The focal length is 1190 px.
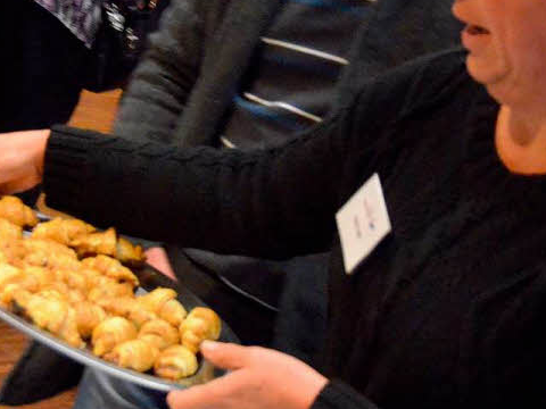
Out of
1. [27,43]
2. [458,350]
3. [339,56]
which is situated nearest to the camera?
[458,350]

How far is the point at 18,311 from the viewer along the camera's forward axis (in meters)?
1.39

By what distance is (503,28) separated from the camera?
1.07m

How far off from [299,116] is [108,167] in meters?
0.29

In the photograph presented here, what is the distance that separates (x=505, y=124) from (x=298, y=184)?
323mm

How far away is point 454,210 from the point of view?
3.88 ft

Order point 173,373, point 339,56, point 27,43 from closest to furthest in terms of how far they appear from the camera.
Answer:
point 173,373
point 339,56
point 27,43

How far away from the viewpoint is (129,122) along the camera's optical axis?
1.85 m

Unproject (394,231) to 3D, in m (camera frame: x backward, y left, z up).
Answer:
(-1.22, -0.12, -0.03)

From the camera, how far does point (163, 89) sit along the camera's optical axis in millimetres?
1884

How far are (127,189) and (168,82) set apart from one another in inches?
15.4

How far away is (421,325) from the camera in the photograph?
1.15 m

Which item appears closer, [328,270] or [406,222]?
[406,222]

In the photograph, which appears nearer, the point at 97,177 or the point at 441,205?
the point at 441,205

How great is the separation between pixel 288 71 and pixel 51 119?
5.87 feet

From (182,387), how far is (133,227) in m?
0.31

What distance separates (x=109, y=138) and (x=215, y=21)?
317 millimetres

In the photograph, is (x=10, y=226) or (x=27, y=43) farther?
(x=27, y=43)

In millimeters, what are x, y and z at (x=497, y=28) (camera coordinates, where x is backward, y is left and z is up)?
(-1074, -203, 159)

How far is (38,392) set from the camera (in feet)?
5.83

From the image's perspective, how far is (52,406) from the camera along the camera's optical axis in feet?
10.7

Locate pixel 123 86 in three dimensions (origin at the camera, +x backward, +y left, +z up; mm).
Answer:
(-3590, 451, 355)

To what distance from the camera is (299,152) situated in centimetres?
145
